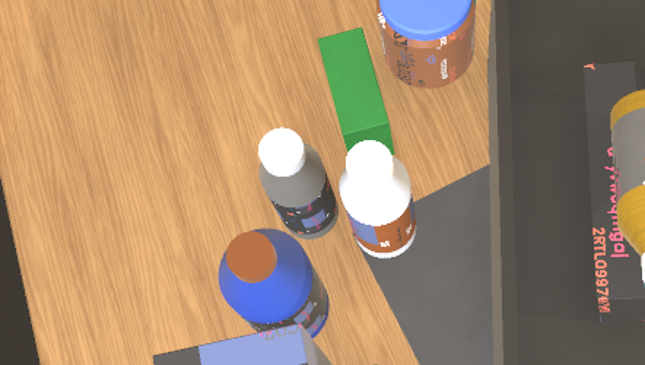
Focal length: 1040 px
camera depth of the bottle @ (x=296, y=184) (m) ... 0.710
proximity winner the box @ (x=610, y=247) vs the spot at pixel (x=123, y=202) ... box @ (x=610, y=247)
depth excess of the spot at pixel (x=315, y=244) over the spot at pixel (x=305, y=259) (m) ... 0.122
which farther the spot at pixel (x=393, y=308) vs the spot at pixel (x=634, y=110) ... spot at pixel (x=393, y=308)
distance camera to the spot at pixel (x=610, y=197) (m) ... 0.710
